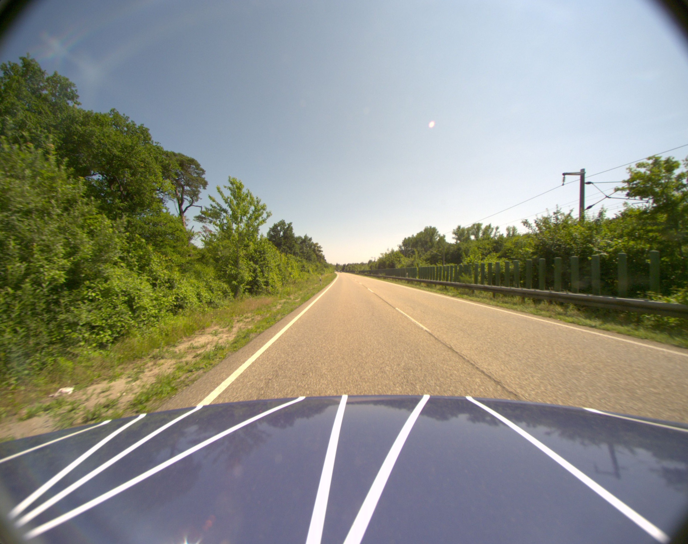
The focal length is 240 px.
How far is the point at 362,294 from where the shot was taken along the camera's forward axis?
57.3 feet

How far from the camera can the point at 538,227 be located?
13975 millimetres

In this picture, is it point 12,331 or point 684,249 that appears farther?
point 684,249

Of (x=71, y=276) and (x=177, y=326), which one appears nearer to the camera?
(x=71, y=276)

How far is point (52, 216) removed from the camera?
15.9ft

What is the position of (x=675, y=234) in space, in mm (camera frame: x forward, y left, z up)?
(7861, -10759, 1290)

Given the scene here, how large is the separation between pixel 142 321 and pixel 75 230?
253 centimetres

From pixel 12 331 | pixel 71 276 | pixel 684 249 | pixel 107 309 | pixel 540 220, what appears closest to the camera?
pixel 12 331

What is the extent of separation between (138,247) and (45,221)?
2406 mm

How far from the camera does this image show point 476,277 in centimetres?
1386

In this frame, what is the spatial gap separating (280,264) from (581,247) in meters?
20.0

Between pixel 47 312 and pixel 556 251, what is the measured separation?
57.4ft

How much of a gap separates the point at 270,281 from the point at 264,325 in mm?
9662

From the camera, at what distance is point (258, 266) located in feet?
53.2

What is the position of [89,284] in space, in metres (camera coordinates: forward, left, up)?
(5.37, 5.68, -0.23)

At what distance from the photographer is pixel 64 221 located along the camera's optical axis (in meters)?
5.42

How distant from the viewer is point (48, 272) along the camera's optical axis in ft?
15.1

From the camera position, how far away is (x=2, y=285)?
399 centimetres

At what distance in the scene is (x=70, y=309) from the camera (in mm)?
4719

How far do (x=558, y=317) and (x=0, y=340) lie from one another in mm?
13333

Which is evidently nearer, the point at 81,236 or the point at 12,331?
the point at 12,331

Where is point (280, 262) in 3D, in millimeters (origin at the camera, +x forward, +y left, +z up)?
(22465, 6025, 1100)

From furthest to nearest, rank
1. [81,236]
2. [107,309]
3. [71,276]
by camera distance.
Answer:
[81,236], [107,309], [71,276]
